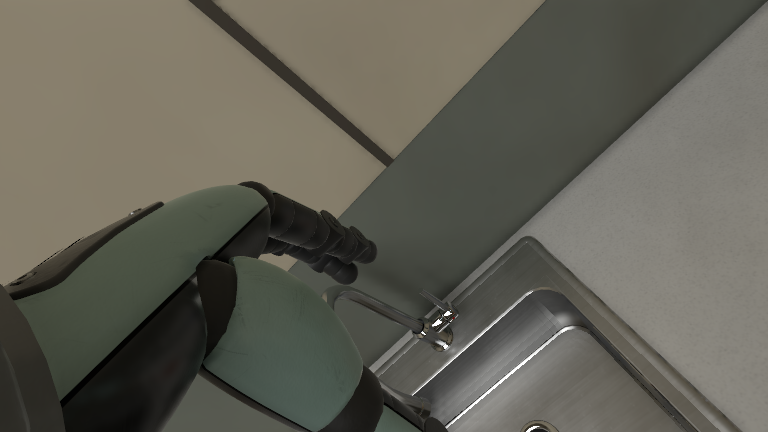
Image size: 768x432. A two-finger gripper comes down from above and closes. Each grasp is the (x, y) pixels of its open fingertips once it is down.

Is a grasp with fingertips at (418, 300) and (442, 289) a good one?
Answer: Yes

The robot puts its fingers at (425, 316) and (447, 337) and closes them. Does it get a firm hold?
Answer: Yes

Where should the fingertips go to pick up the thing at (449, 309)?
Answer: [[404, 317], [440, 297]]

